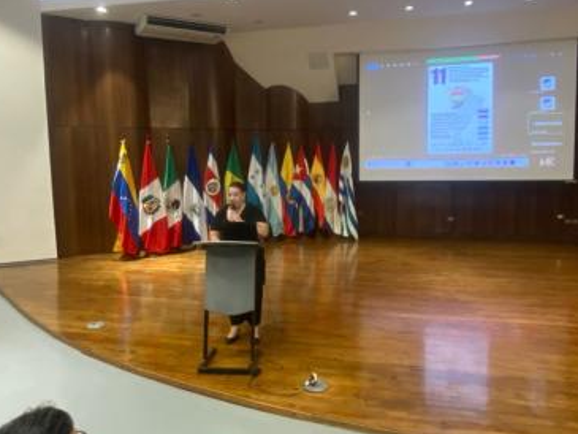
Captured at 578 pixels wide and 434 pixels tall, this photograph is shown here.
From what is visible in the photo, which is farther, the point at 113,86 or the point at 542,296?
the point at 113,86

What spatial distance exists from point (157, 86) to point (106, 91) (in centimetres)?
82

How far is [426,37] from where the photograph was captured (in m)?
7.86

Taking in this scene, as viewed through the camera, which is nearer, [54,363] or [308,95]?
[54,363]

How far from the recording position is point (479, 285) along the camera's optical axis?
5574mm

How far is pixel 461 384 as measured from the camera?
3222mm

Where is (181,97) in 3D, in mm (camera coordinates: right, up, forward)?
(-1832, 2052, 8148)

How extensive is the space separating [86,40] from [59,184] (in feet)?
7.42

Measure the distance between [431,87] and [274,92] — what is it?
2798 mm

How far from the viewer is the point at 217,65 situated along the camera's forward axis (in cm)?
843

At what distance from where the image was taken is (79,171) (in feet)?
24.6

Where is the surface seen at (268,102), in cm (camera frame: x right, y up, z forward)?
(-38, 215, 887)

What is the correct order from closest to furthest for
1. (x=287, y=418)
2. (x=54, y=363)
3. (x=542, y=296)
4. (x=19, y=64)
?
(x=287, y=418)
(x=54, y=363)
(x=542, y=296)
(x=19, y=64)

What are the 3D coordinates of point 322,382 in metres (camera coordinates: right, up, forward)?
(0.22, -1.10, 3.27)

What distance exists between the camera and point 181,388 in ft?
10.9

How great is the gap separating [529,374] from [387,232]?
5.82 meters

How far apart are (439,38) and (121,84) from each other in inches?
207

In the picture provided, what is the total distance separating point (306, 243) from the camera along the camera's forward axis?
27.3 ft

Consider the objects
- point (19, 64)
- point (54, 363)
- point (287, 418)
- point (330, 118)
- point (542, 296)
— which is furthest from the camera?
point (330, 118)

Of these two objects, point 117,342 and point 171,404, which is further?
point 117,342

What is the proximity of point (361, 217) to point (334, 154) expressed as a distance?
134 centimetres

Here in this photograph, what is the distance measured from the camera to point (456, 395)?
10.1 ft

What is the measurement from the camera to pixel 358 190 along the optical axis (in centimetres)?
908
